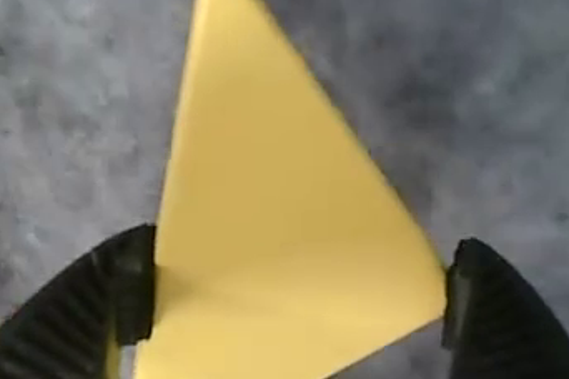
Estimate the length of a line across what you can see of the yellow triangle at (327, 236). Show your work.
Actual size ≈ 4.2 cm
Endpoints: (160, 209), (432, 253)
Apparent size = sqrt((432 - 160)^2 + (253 - 209)^2) = 276 px
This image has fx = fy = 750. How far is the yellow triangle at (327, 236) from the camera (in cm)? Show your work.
Depth = focal length * actual size / apparent size = 750 * 4.2 / 276 = 11.4 cm
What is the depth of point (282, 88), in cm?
10.5
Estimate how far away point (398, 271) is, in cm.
11.6
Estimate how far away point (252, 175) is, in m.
0.110
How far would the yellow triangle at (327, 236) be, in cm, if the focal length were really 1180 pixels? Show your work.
Depth = focal length * actual size / apparent size = 1180 * 4.2 / 276 = 18.0 cm
